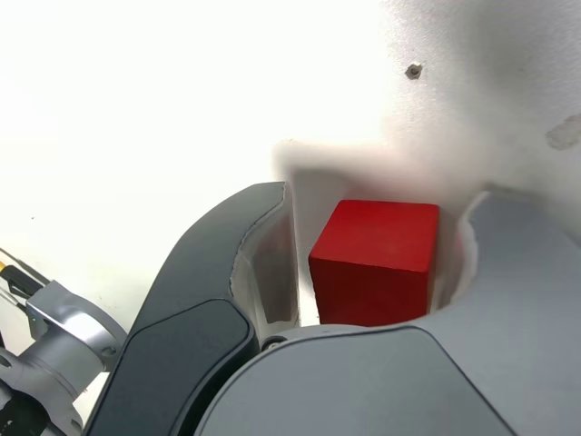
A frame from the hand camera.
foreground pick, pixel column 36, row 35 vs pixel column 300, row 113 = pixel column 300, row 113
camera depth of pixel column 145, row 335 (cm) = 7.0
pixel column 189, row 264 depth (from camera) (cm) = 8.6
lens-to-pixel column 23, row 290 distance (cm) = 32.9
